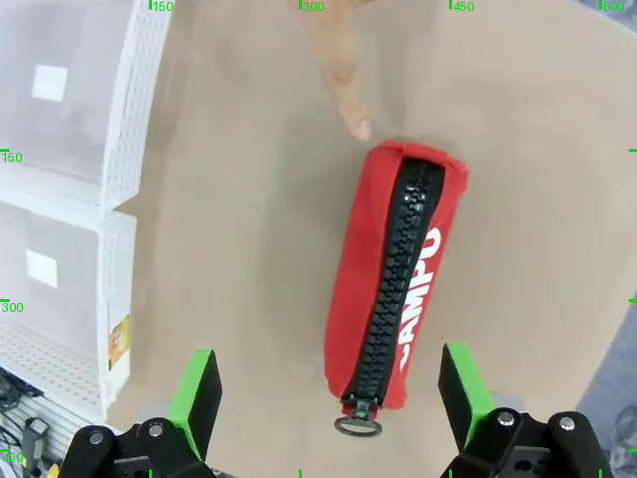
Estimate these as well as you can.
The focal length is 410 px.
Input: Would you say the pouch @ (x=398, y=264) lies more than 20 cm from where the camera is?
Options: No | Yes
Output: Yes
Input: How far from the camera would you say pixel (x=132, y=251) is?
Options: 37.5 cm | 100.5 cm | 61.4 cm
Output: 37.5 cm
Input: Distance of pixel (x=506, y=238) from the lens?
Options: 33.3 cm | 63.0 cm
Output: 33.3 cm
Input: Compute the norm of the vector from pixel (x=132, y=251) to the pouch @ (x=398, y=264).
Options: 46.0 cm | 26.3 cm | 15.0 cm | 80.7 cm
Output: 26.3 cm
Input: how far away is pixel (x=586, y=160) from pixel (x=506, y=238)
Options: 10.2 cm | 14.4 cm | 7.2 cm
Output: 10.2 cm
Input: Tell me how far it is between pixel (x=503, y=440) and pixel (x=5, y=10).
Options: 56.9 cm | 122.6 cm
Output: 56.9 cm
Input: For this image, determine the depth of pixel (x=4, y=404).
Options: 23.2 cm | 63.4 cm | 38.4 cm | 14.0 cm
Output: 63.4 cm
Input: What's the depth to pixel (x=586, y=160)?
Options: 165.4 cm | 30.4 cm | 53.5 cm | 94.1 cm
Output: 30.4 cm
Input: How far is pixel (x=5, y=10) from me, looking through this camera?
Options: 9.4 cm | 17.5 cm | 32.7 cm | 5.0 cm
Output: 32.7 cm
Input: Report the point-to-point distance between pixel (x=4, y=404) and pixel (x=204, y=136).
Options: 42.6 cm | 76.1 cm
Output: 76.1 cm
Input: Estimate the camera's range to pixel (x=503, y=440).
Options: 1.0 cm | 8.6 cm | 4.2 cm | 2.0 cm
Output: 8.6 cm
